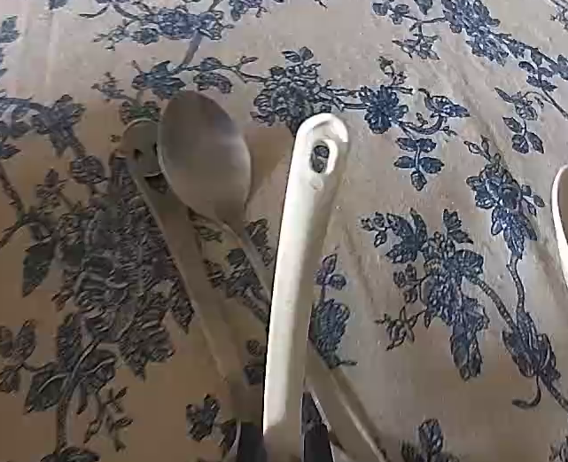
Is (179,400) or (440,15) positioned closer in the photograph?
(179,400)

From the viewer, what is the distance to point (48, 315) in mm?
152

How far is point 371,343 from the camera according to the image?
158 mm

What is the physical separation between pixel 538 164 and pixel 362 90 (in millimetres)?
76

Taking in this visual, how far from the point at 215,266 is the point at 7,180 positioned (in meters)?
0.08

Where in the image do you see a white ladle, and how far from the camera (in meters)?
(301, 270), 0.133 meters

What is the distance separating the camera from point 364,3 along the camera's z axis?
23.7 centimetres

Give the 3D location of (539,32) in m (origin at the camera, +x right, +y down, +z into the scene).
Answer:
(0.130, -0.106, 0.247)

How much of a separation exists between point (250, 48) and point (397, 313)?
121mm

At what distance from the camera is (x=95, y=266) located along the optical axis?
0.16 meters

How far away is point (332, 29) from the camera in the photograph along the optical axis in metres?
0.22

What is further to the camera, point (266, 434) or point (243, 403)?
point (243, 403)

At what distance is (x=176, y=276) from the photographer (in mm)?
162

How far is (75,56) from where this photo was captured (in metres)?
0.20

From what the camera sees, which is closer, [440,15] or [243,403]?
[243,403]

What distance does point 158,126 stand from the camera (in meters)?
0.19

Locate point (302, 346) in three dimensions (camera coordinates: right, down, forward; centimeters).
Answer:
(0.5, 2.8, 13.2)

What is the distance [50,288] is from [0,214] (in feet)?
0.12
